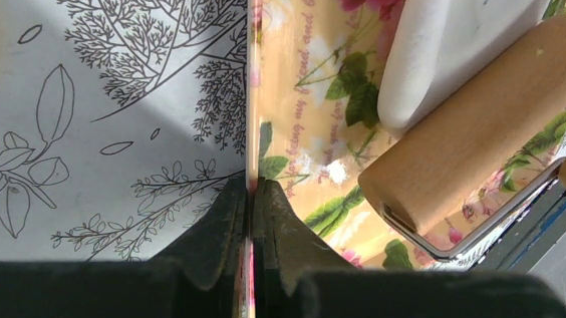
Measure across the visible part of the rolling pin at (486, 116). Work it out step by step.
Actual span ≈ 3.0 cm
Edges: (460, 87), (516, 150)
Span in the image = √((516 - 460)² + (150 - 87)²) = 84 px
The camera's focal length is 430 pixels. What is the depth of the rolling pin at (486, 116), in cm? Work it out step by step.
Depth = focal length × actual span / span in the image = 430 × 3.0 / 84 = 15.4 cm
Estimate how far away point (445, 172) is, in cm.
14.9
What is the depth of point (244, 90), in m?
0.133
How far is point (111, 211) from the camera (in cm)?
12.8
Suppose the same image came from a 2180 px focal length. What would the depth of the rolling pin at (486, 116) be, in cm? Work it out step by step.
Depth = focal length × actual span / span in the image = 2180 × 3.0 / 84 = 77.9 cm
